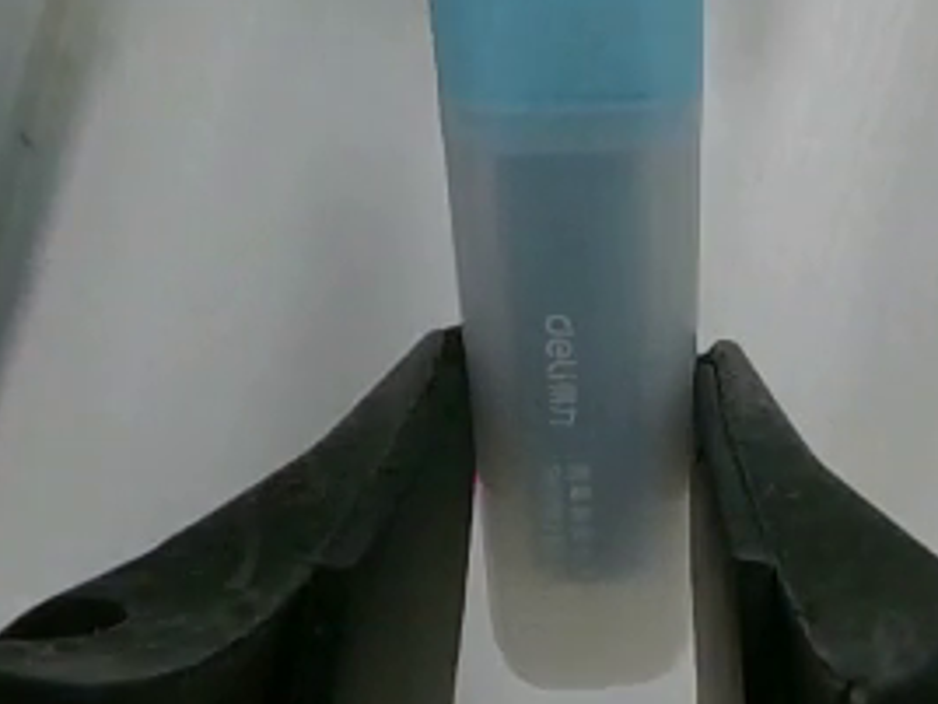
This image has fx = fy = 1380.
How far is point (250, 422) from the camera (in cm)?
34.0
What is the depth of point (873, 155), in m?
0.367
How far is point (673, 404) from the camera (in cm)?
13.7
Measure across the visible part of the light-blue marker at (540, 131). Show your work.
Physical size ≈ 2.2 cm
Edges: (446, 131), (698, 131)
Apparent size = 698 - 446 = 252 px
